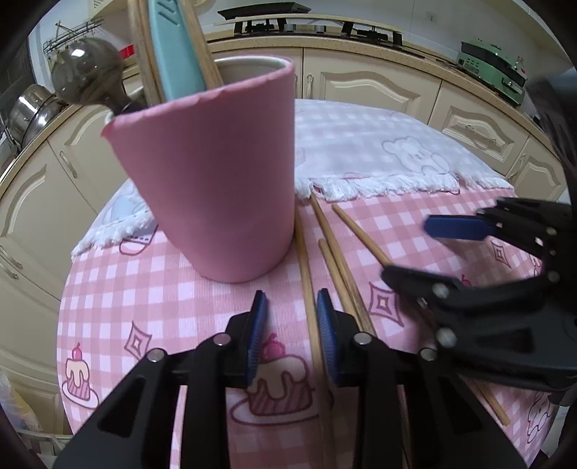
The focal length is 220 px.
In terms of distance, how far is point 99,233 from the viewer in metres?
0.150

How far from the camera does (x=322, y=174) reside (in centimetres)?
18.1

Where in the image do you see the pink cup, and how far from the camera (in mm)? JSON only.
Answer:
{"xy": [213, 180], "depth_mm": 68}

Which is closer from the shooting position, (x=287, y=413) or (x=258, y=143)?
(x=258, y=143)

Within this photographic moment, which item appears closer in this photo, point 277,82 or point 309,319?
point 277,82

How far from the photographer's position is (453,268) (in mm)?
136

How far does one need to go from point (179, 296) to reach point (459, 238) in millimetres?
202

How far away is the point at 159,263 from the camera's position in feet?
0.459

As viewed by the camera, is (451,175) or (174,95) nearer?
(174,95)

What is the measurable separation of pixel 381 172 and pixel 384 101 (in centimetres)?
52.1

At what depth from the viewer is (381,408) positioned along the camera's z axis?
46 mm

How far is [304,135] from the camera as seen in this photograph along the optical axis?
22.0cm

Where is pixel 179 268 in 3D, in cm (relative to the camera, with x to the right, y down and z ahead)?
(-7.7, 1.8, 13.9)

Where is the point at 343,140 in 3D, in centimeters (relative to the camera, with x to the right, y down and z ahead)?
(5.6, -10.8, 21.6)

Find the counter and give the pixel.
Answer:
(252, 44)

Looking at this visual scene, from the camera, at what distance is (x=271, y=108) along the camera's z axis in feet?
0.198

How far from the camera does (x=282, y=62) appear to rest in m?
0.072

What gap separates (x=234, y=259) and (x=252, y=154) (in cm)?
6.0

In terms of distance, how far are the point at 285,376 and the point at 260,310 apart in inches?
1.57
